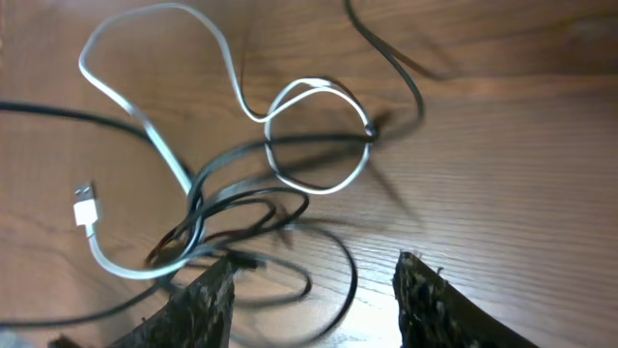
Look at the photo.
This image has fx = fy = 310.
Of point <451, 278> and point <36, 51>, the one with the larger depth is point <36, 51>.
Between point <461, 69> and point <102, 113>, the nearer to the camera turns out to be point <461, 69>.
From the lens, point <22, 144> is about 26.4in away.
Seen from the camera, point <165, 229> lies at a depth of 16.6in.
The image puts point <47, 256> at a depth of 23.8in.
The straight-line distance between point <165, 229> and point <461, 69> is 15.4in.
